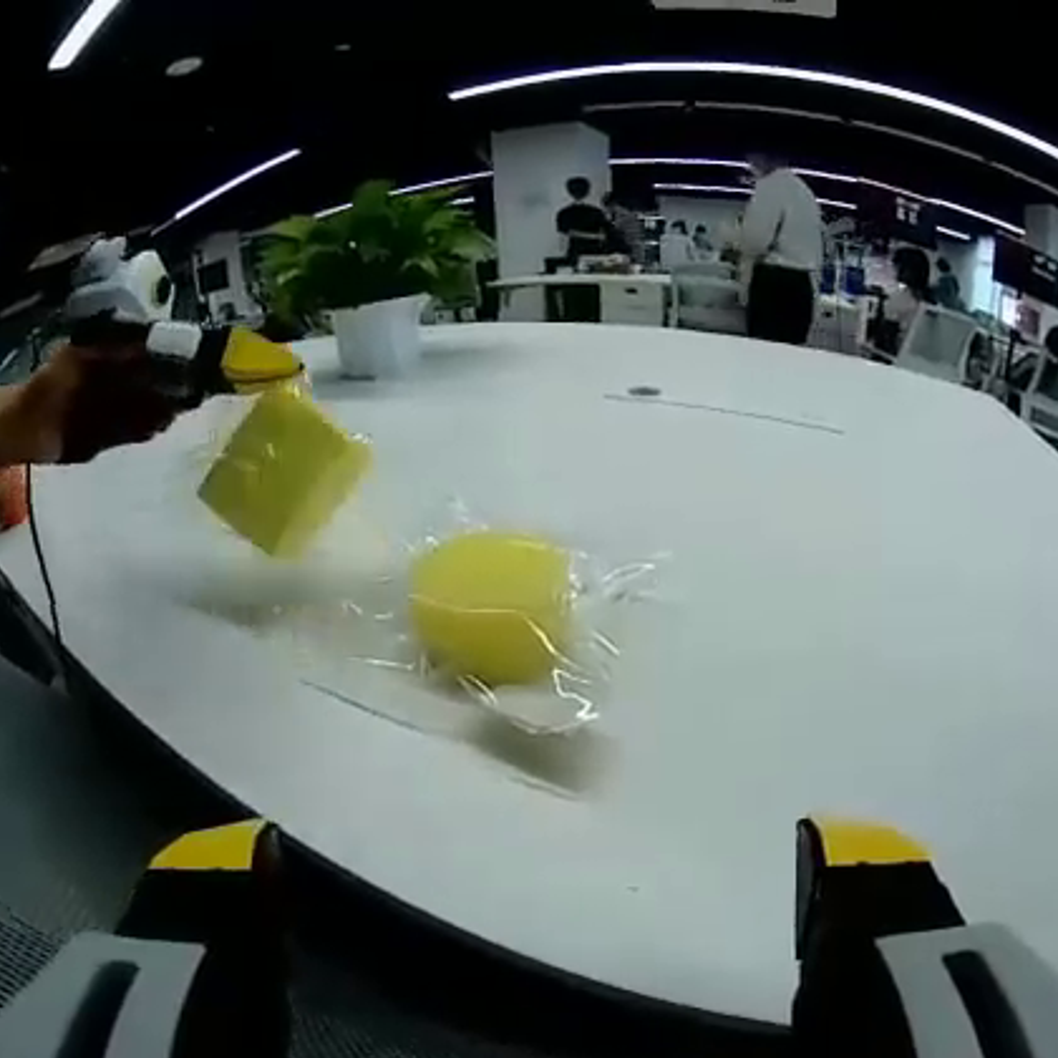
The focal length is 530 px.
(1) What gripper opening do I need for the round yellow block at 492,610? Answer in a sentence.
Solution: Side to side, the width of the round yellow block at 492,610 is about 0.070 meters.
(2) Tell me how far into the scene the potted plant at 364,265 sits, measured from the camera. Answer in a sentence.
Solution: From the viewpoint of this photo, the potted plant at 364,265 is 0.641 meters away.
(3) How far is the round yellow block at 492,610 from the potted plant at 364,265? Answer in a sentence.
Solution: The round yellow block at 492,610 and the potted plant at 364,265 sit about 0.688 meters from each other.
